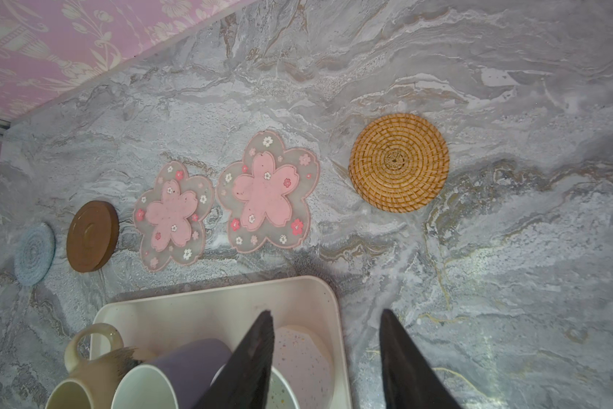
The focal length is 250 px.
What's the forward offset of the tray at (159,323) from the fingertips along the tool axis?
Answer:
The tray at (159,323): 165 millimetres.
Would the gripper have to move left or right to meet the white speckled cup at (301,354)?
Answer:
Going by the photo, left.
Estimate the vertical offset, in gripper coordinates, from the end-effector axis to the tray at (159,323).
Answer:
Shift 230 millimetres down.
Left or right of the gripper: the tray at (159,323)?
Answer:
Should be left.
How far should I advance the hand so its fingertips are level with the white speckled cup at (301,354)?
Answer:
Still 69 millimetres.
